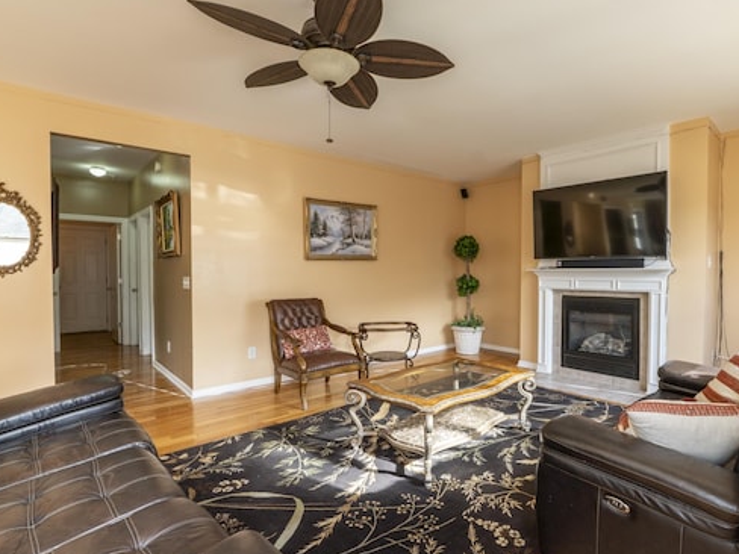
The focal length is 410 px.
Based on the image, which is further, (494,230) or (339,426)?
(494,230)

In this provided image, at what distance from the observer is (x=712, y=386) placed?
167 cm

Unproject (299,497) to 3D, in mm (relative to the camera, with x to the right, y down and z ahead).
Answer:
(-355, 1160, 2214)

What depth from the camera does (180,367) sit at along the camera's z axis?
4515 millimetres

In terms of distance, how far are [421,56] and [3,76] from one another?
3.03 m

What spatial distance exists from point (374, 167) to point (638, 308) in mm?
3427

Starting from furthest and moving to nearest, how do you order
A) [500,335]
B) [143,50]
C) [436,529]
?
1. [500,335]
2. [143,50]
3. [436,529]

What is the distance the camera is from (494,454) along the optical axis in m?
2.58

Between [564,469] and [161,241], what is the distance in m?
4.88

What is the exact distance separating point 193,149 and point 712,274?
506cm

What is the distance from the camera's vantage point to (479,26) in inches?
88.9

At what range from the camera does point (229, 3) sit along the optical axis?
2.23 m

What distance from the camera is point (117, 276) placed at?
300 inches

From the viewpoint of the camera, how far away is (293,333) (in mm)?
4198

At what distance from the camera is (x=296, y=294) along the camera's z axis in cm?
473

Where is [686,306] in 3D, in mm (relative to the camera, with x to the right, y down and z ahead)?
(2928, 274, 3497)

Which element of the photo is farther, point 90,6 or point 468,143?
point 468,143

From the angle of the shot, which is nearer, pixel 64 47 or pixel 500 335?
pixel 64 47

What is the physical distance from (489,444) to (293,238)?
300 centimetres

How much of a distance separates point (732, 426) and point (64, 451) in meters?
2.50

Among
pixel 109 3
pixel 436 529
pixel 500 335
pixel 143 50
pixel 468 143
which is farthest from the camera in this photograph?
pixel 500 335

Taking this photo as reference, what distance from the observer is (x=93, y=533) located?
4.10ft

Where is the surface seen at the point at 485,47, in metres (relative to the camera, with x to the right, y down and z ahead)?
(0.72, -1.39, 2.47)
